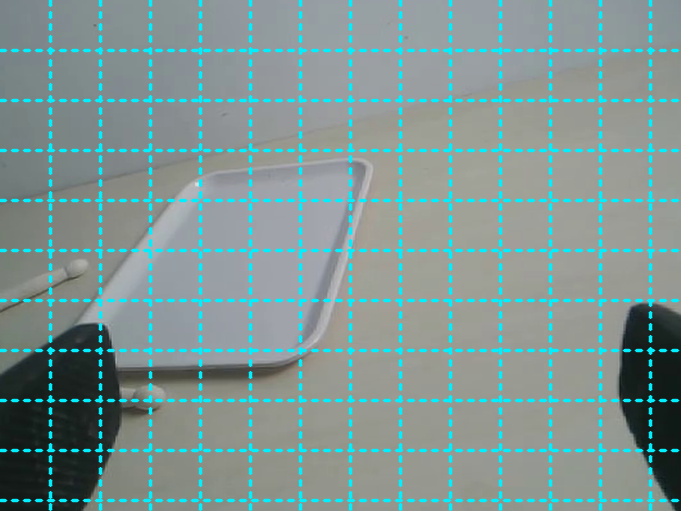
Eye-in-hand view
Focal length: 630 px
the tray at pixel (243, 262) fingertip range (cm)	40.0
